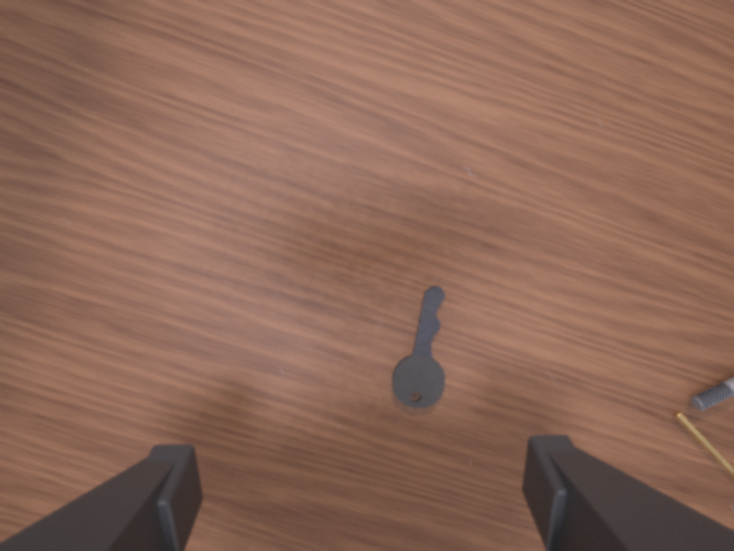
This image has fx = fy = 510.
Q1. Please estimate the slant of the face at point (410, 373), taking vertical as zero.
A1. Approximately 90°

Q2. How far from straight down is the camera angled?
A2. Approximately 5°

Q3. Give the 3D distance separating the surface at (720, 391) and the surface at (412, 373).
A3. Approximately 118 millimeters

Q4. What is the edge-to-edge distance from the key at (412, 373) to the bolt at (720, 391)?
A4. Approximately 97 millimeters

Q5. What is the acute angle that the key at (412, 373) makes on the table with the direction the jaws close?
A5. Approximately 87°

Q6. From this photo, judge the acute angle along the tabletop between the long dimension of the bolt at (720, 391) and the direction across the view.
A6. Approximately 24°

